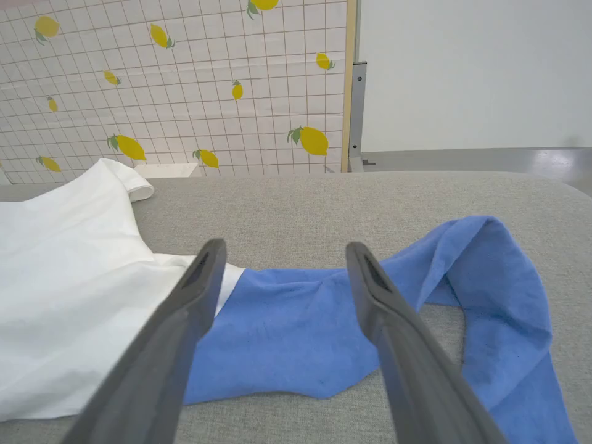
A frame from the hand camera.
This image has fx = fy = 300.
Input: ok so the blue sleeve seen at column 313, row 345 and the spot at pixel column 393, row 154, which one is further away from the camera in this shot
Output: It would be the spot at pixel column 393, row 154.
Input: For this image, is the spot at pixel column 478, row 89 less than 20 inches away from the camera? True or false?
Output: false
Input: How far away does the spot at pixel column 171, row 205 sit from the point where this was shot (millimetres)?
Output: About 370 millimetres.
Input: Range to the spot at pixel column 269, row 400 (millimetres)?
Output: About 190 millimetres.
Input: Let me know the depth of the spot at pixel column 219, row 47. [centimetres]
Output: Roughly 75.7 centimetres.
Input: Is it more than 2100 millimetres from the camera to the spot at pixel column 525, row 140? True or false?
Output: false
